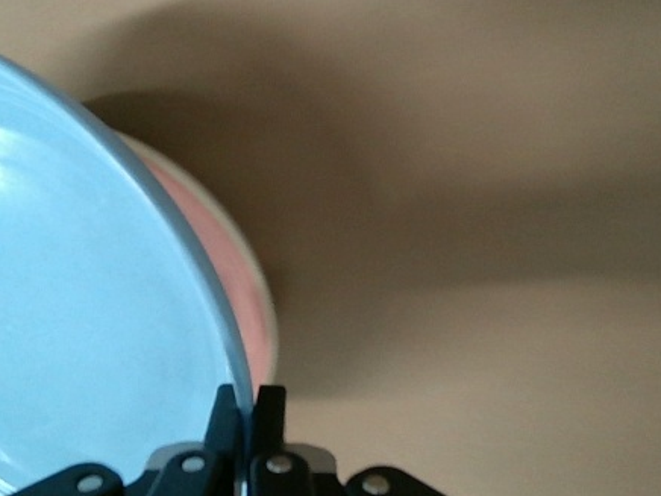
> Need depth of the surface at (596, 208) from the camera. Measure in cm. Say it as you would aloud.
Twenty-three centimetres
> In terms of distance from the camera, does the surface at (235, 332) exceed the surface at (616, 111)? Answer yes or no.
No
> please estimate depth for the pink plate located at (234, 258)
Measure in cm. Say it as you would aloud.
Twenty-seven centimetres
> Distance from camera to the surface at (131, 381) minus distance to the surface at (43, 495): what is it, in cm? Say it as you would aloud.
Eight centimetres
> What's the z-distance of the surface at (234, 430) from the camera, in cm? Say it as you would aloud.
Fourteen centimetres
